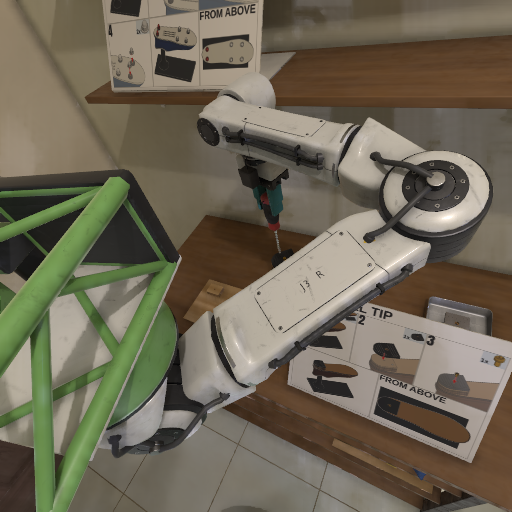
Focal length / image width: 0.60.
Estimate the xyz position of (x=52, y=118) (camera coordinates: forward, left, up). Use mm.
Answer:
(1162, 752, 508)

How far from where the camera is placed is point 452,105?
1.539 ft

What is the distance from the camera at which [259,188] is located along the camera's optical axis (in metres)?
0.666

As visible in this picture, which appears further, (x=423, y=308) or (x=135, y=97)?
(x=423, y=308)

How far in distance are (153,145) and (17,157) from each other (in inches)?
17.99

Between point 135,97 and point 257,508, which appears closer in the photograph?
point 135,97

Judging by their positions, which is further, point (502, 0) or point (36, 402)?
point (502, 0)

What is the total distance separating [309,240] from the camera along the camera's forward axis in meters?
1.175

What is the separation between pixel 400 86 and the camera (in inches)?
20.20

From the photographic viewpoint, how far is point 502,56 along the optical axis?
511 millimetres

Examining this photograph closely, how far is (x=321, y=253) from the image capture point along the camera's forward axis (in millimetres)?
328

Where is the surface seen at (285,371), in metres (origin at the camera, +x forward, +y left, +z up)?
(0.871, -0.082, -0.320)

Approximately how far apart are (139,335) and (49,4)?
1.210 metres

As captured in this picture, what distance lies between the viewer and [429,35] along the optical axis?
60.9cm

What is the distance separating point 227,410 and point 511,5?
1674 millimetres

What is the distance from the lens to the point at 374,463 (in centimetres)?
106.2

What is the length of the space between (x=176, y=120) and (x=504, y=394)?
120.2 centimetres

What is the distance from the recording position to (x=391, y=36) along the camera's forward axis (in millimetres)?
637

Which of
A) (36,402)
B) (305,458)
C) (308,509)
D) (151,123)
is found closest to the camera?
(36,402)

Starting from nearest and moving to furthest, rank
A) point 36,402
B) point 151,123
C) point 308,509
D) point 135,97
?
1. point 36,402
2. point 135,97
3. point 151,123
4. point 308,509

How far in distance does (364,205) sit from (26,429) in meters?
0.379

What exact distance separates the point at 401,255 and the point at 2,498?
1.886 metres

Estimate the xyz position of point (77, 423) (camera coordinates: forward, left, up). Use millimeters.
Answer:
(206, 117, -109)
